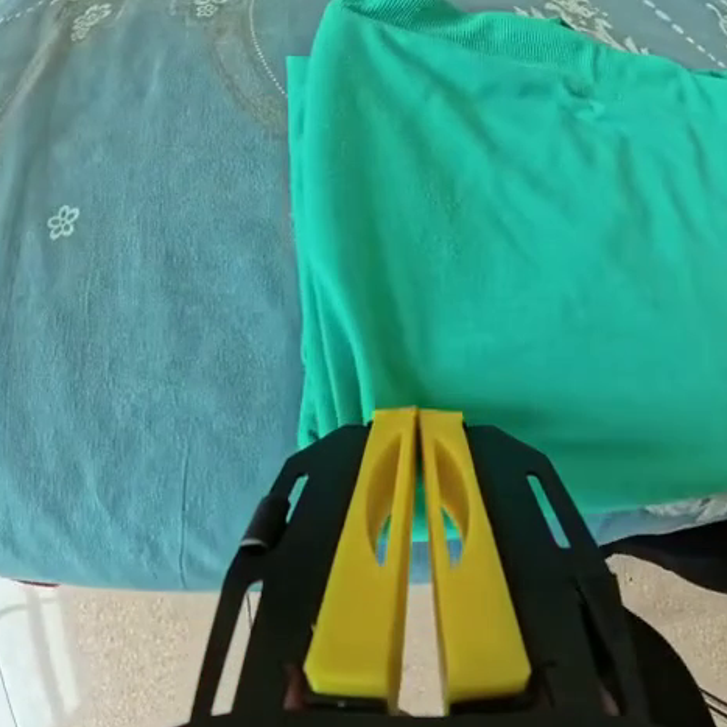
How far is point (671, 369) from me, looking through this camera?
Somewhere near 218 millimeters.
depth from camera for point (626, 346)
Maybe 222 millimeters.
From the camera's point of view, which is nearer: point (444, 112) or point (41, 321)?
Closer: point (41, 321)
